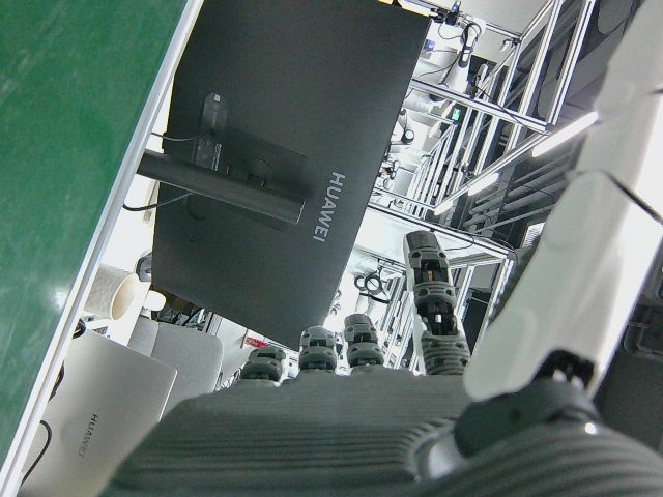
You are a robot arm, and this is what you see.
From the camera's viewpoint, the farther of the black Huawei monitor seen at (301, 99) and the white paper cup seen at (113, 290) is the white paper cup.
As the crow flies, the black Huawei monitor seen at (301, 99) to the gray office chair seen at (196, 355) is 127.8 centimeters.
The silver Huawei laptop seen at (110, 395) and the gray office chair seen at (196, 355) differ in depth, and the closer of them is the silver Huawei laptop.
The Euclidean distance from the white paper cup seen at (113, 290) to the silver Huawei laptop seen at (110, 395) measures 18.0 centimeters.
